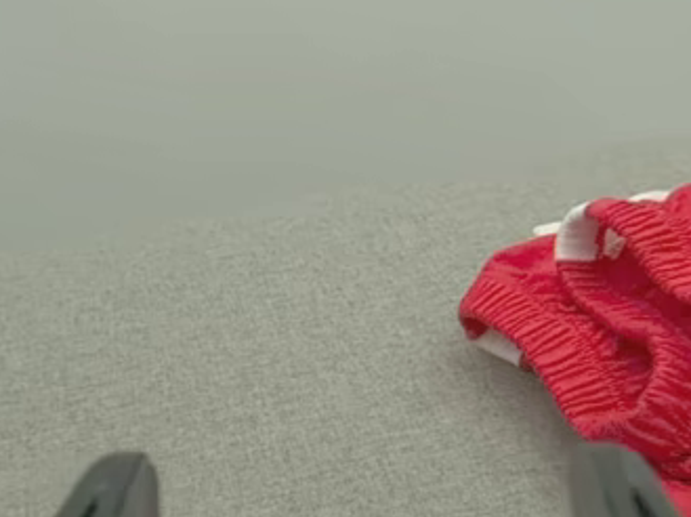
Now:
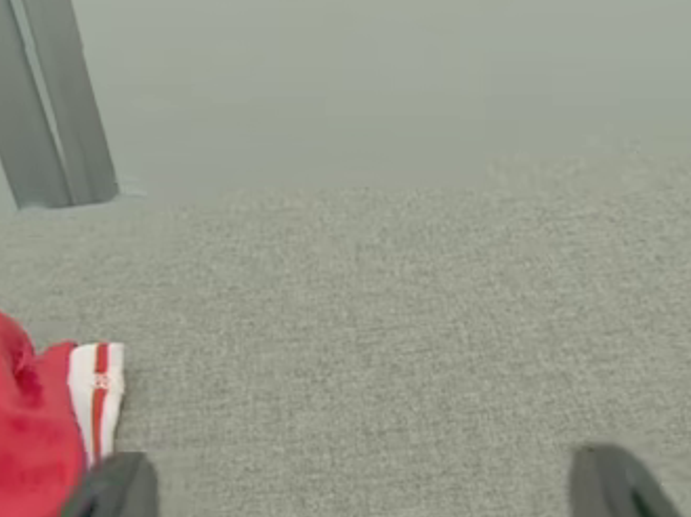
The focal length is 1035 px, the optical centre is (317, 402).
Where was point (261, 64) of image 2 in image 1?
[27, 132]
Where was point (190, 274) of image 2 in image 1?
out of view
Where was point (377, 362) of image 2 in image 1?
[81, 418]
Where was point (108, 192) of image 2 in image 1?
out of view
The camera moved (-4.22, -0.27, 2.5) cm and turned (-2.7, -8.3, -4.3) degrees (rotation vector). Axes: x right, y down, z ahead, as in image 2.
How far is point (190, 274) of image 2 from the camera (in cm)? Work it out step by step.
Same point in image 1: out of view, so can't triangulate
Depth by eye ≈ 35.4 cm
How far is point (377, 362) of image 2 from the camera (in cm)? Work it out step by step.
Same point in image 1: (81, 418)
Lens distortion: small
Corrected for the turn = (81, 418) rotated by (2.7, 8.3, 4.3) degrees = (236, 358)
Disparity in x = 236 − 377 = -141 px
Pixels from centre = 236 − 317 = -81 px
Depth = (focal length × move right − pixels from centre × move ahead) / disparity = (1035 × (-4.22) − (-81) × 2.5) / (-141) = (-4367.7 − (-202.5)) / (-141) = -4165.2 / (-141) = 29.5 cm
